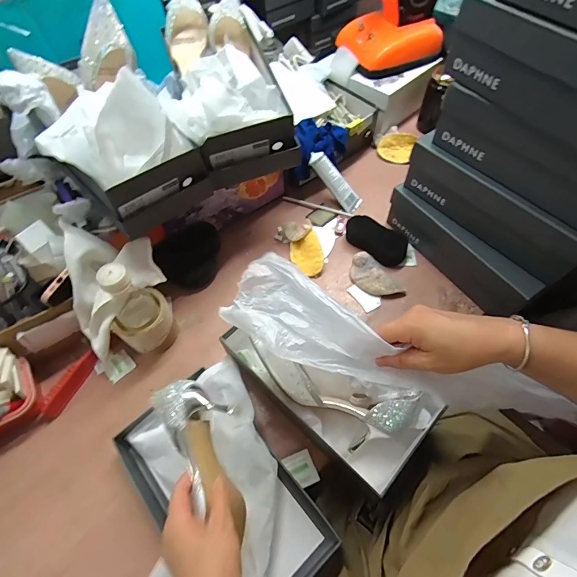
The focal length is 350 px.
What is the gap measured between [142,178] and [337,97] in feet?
1.827

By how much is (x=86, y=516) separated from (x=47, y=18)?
30.46 inches

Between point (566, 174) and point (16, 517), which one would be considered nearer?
point (566, 174)

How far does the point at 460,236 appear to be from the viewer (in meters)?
0.599

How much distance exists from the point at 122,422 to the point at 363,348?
1.360 feet

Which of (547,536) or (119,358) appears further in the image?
(119,358)

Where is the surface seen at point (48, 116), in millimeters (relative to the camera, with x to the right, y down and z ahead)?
(-361, -259, 531)

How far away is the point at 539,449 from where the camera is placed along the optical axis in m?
0.506

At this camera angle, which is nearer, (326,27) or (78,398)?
(78,398)

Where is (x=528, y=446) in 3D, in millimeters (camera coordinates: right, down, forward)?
(337, 223, 498)

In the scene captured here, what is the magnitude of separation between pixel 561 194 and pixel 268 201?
0.501 meters

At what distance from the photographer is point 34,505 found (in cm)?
49.9

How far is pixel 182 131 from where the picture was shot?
518mm

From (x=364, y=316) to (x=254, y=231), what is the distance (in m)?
0.286

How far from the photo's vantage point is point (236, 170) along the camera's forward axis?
0.603 metres

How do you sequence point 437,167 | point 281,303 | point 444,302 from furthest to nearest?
point 444,302
point 437,167
point 281,303

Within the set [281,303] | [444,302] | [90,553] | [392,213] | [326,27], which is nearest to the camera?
[281,303]

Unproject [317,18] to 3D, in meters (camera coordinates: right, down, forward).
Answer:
(0.084, -0.790, 1.032)

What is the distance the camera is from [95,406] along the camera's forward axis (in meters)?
0.570

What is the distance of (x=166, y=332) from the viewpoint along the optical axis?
22.97 inches

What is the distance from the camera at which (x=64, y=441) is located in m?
0.543

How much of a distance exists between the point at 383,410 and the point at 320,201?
0.476 m

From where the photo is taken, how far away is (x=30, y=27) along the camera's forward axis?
22.60 inches
